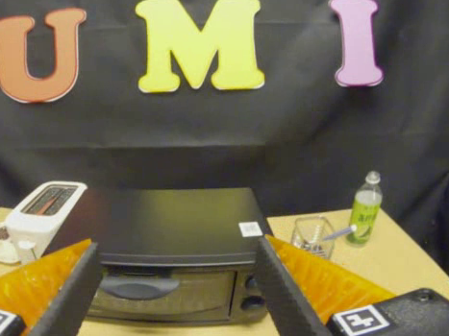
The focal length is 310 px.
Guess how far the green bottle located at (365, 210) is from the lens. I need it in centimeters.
62.2

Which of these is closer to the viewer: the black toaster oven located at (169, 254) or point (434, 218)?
black toaster oven located at (169, 254)

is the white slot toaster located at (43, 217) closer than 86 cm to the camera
Yes

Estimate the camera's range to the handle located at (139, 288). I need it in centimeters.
37.1

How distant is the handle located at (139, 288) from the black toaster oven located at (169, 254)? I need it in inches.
2.9

